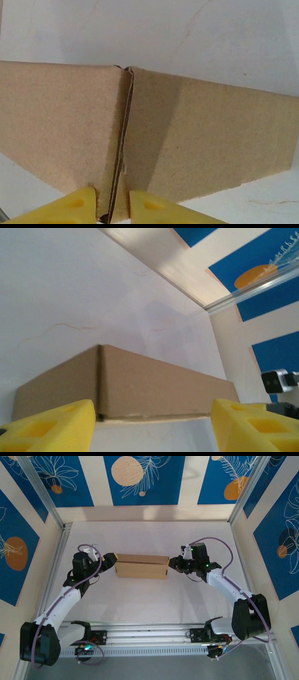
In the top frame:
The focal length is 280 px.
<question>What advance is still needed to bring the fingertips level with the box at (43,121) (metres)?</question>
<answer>0.035</answer>
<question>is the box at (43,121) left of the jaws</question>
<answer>yes</answer>
